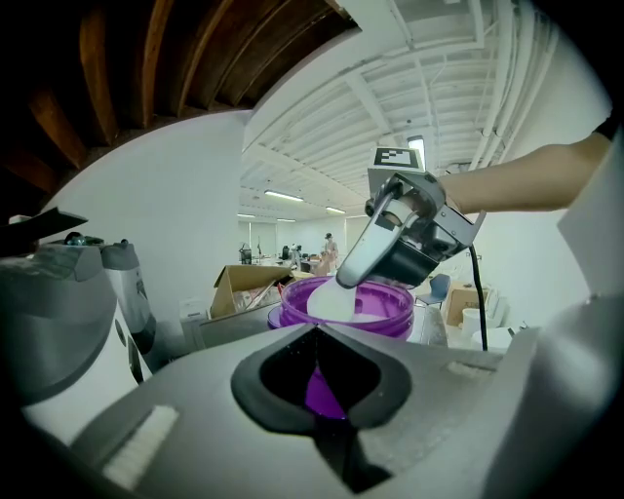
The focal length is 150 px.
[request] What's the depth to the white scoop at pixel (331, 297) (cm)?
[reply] About 14 centimeters.
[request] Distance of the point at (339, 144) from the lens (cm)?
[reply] Approximately 194 centimeters.
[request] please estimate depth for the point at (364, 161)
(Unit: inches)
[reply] It's 93 inches away.
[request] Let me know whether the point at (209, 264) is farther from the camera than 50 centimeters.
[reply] yes
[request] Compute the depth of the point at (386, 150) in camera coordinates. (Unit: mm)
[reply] Approximately 158 millimeters.
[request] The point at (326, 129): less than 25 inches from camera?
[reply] no
